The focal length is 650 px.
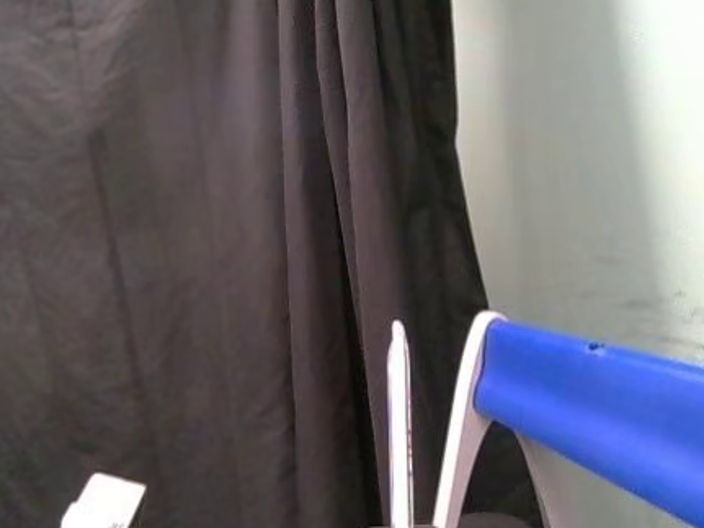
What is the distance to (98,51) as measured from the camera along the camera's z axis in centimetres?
118.4

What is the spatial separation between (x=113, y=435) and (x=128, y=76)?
0.664m

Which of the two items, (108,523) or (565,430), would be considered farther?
(565,430)

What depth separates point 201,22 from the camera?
116.3 centimetres

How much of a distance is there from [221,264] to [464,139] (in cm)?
57.7

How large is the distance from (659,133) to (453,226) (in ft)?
1.047

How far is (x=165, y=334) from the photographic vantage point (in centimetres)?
118.6

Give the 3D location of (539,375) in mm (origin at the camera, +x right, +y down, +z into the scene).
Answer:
(120, 71, 405)

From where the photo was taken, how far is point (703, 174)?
75.9cm

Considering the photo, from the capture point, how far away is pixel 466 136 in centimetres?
136.2

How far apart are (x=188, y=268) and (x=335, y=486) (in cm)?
46.9

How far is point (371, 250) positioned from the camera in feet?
3.011

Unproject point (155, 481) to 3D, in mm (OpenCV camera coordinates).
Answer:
(-374, 415, 1202)

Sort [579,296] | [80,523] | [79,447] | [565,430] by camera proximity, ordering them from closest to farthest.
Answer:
[80,523] < [565,430] < [579,296] < [79,447]

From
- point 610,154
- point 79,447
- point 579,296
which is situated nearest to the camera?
point 610,154

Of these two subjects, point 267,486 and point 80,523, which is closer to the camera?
point 80,523

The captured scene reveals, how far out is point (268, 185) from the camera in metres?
1.117

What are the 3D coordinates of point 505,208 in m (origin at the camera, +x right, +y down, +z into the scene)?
(0.293, -0.104, 1.233)

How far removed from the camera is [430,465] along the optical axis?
0.940 meters

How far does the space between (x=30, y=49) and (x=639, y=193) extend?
3.494ft

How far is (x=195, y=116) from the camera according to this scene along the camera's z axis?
3.832 feet

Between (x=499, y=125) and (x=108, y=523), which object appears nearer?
(x=108, y=523)

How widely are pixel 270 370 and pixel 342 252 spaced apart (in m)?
0.246
